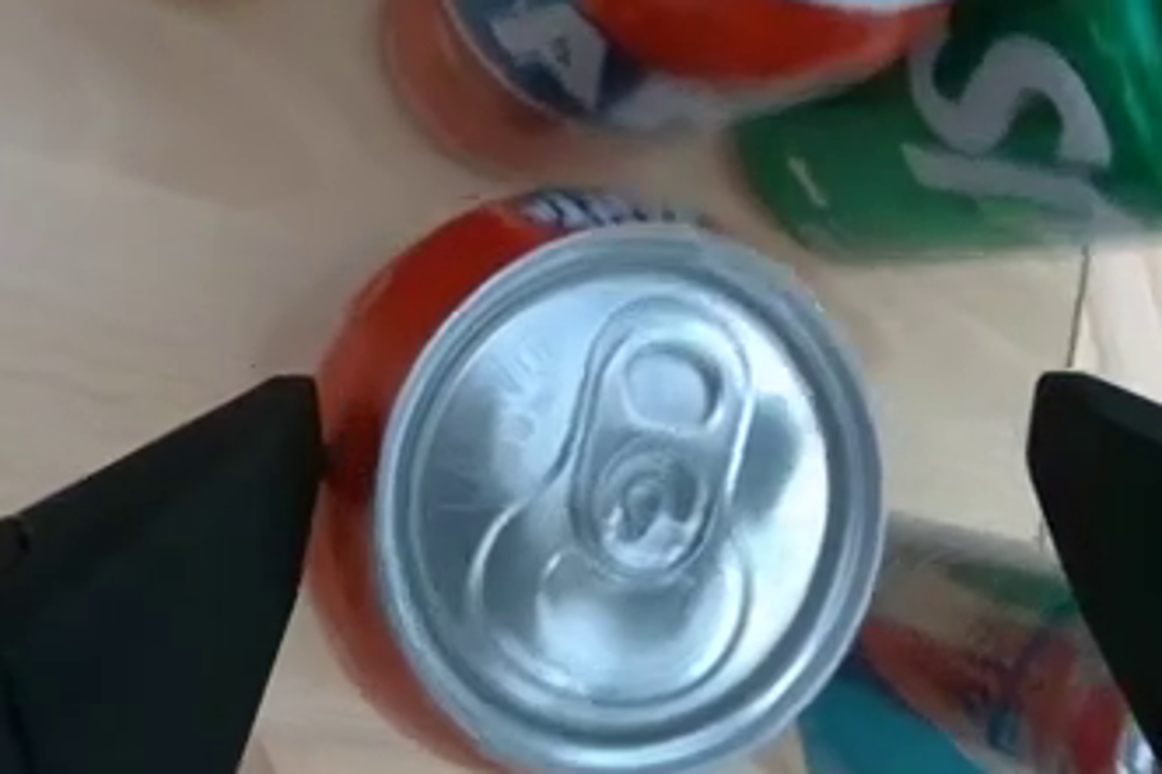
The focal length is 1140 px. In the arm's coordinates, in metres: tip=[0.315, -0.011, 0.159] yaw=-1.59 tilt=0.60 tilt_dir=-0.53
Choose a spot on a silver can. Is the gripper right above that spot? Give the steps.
Silver can: pixel (628, 488)
Where the gripper would land: (674, 416)
Offset right in the picture ~ -0.005 m
Offset up in the picture ~ -0.007 m
Picture right, in the arm's axes = (cos(yaw), sin(yaw)) = (cos(-1.59), sin(-1.59)) = (-0.019, -1.000)
Picture up, in the arm's axes = (-sin(yaw), cos(yaw)) = (1.000, -0.019)
Move = offset right * picture right + offset up * picture up = -0.005 * (-0.019, -1.000) + (-0.007) * (1.000, -0.019) = (-0.007, 0.005) m
Goal = tip + move = (0.315, -0.011) + (-0.007, 0.005) = (0.308, -0.006) m
Length of the move = sqrt((-0.007)**2 + 0.005**2) = 0.009 m
Lined up (within 0.02 m)? 0.009 < 0.02, so yes
